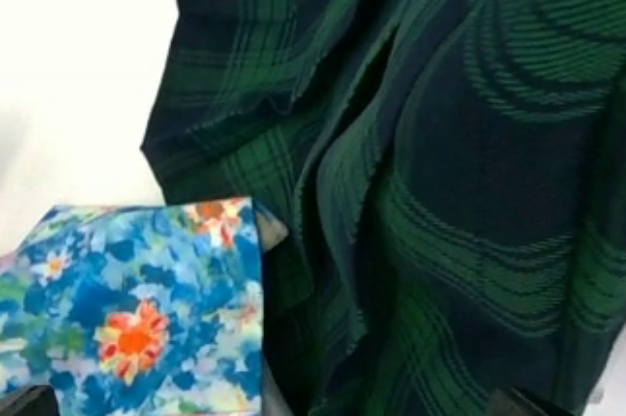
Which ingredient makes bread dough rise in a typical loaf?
Yeast

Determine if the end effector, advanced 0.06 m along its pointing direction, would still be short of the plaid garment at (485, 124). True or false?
False

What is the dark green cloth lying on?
A white surface

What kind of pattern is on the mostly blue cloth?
It has a painterly floral pattern with orange-red flowers.

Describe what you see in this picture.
A rumpled dark green and navy plaid cloth lies on a white surface beside a blue floral cloth, with the dark tips of a gripper at the bottom edge.

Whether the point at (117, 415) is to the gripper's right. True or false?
False

